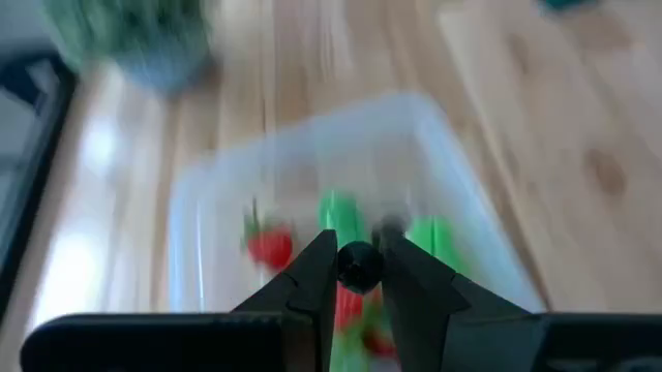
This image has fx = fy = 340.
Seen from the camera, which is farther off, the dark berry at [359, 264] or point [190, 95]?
Point [190, 95].
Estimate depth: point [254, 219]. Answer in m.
Roughly 0.266 m.
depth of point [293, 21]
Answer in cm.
Roughly 36.4 cm.
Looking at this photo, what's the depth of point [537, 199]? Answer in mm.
Roughly 224 mm.
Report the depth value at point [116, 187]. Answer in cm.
Roughly 31.6 cm.
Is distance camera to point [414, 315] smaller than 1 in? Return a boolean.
False
